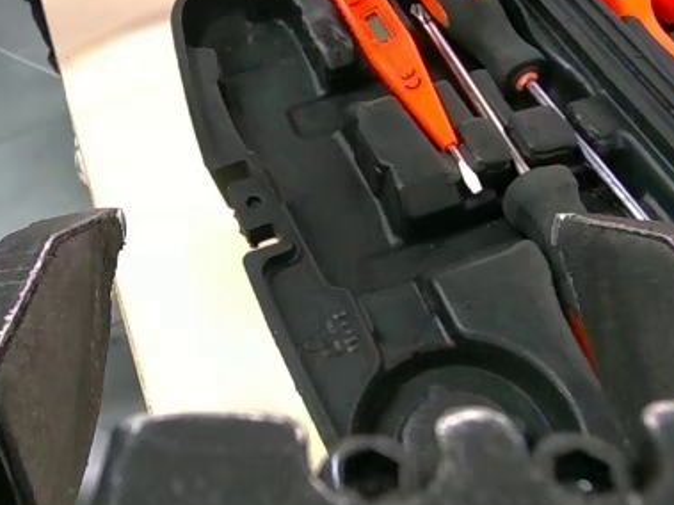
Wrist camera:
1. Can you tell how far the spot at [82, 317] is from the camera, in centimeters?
About 8.1 centimeters.
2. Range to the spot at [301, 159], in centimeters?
The depth is 25.7 centimeters.
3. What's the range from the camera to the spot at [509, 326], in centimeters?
20.0 centimeters.
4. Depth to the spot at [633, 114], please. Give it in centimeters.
About 23.9 centimeters from the camera.
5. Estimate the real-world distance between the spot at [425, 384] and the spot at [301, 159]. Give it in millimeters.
~99 millimeters
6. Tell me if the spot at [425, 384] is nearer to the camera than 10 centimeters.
No.
